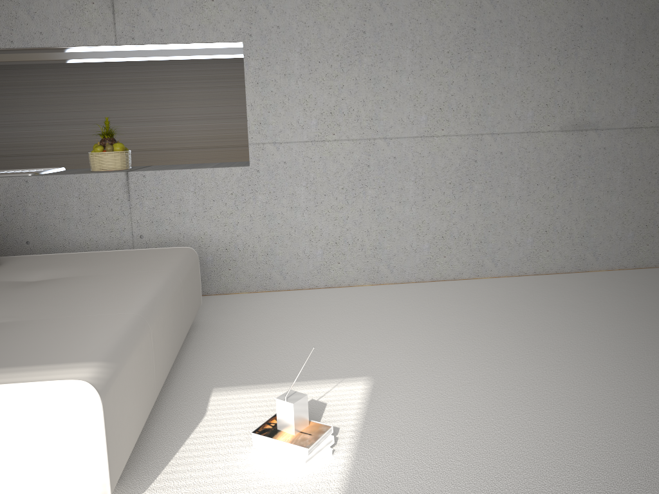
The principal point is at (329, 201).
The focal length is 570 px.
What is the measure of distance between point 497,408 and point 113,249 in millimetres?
3139

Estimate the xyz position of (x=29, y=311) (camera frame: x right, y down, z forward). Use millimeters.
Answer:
(-1330, 488, 2520)

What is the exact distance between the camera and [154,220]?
4.44 meters

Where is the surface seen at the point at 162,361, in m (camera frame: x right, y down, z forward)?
(-0.78, 0.74, 2.64)

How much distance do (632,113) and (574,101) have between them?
1.68ft

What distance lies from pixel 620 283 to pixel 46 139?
24.8 ft

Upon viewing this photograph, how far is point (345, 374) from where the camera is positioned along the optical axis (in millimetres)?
2961

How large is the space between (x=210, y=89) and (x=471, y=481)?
720 cm

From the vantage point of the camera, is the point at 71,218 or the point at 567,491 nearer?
the point at 567,491

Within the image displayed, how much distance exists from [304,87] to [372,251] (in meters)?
1.42

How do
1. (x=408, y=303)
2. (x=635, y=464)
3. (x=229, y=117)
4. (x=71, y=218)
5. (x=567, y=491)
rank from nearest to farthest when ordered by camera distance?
(x=567, y=491) → (x=635, y=464) → (x=408, y=303) → (x=71, y=218) → (x=229, y=117)

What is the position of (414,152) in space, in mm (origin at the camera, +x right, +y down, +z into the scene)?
(682, -390, 4550)

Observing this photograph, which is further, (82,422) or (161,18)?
(161,18)

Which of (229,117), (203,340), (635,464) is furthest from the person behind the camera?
(229,117)

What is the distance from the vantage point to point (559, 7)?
4.51 meters

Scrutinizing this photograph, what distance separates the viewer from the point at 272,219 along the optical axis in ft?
14.8

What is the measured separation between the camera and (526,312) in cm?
380

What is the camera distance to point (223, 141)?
8.43 metres

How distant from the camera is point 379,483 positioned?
80.1 inches

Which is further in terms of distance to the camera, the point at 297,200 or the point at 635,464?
the point at 297,200

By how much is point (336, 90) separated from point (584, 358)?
2566 mm

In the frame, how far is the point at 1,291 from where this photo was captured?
2.88 m

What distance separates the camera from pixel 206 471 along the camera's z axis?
2151 mm
